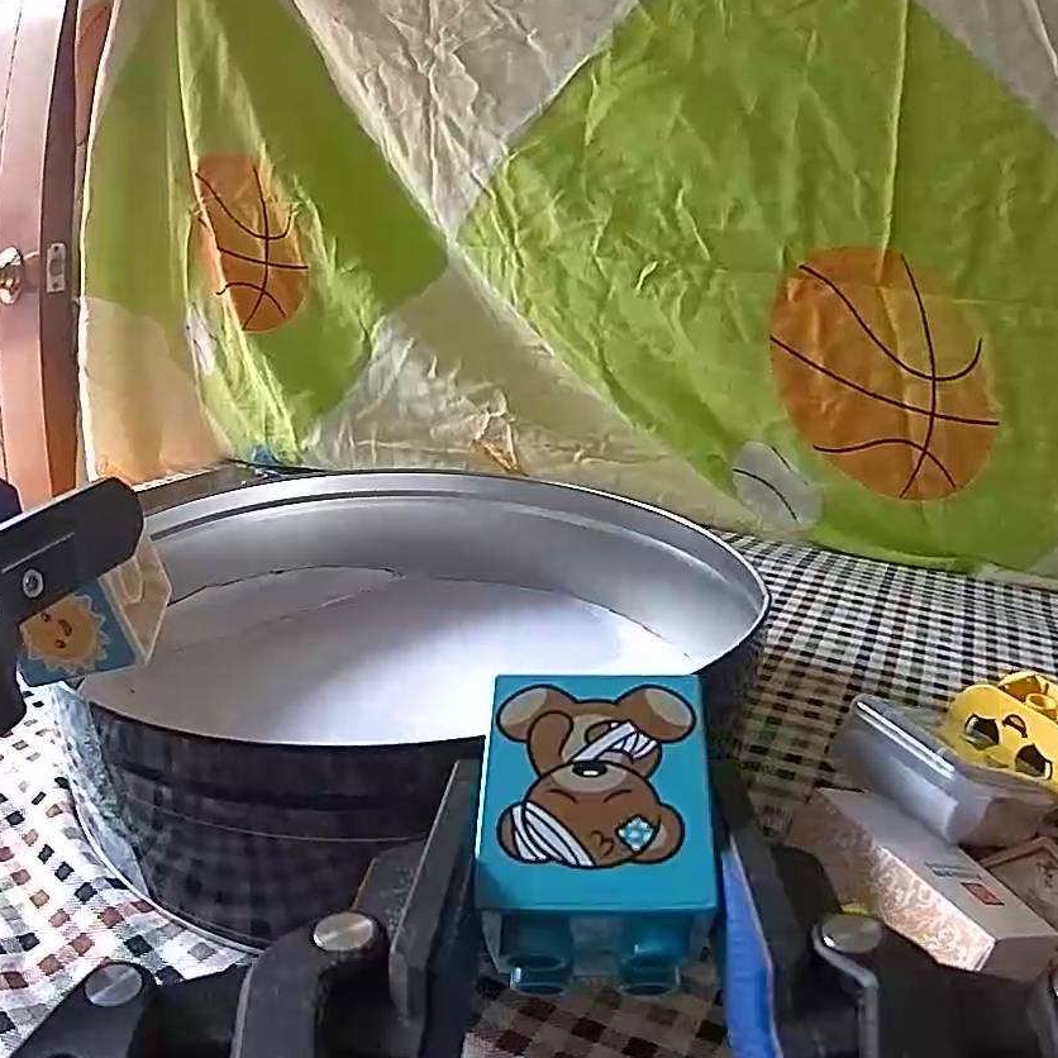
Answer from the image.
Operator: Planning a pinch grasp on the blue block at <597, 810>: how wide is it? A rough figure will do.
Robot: 3 cm, roughly.
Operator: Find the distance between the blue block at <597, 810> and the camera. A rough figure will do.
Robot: I'd say 10 cm.
